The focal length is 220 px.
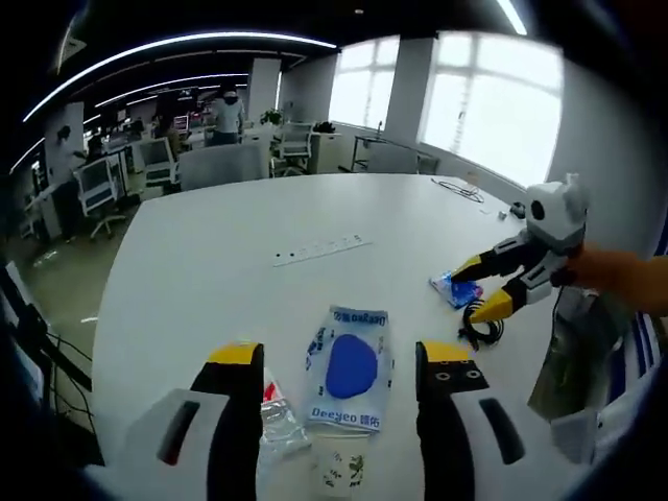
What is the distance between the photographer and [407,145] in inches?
104.65

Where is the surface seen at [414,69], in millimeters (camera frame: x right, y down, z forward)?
(1011, -2426, 2114)

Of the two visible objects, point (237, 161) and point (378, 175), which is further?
point (378, 175)

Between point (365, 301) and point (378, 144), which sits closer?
point (365, 301)

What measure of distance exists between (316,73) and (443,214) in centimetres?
508.8

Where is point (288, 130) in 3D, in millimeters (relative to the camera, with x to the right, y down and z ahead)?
(-751, -1706, 2812)

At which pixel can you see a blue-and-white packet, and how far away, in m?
(351, 366), 0.291 m

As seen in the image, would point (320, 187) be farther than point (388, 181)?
No

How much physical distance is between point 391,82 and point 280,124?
1852 millimetres

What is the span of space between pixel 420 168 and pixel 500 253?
7.652 feet

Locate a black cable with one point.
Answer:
[483,329]

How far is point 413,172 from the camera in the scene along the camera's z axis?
1713 mm

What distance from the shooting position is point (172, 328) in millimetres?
284

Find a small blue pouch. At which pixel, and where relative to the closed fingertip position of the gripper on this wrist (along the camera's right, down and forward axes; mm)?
(456, 289), offset (277, 47, 338)

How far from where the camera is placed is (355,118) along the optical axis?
3471 mm

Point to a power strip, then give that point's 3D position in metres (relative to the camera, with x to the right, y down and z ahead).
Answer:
(318,251), at (-0.053, 0.006, 0.538)

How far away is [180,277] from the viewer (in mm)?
383

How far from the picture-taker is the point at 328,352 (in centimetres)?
31.0

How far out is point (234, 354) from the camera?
79mm

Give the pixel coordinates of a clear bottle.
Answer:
(273, 414)

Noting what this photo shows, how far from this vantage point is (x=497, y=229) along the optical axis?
88.9 cm

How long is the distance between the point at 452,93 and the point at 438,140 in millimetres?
675
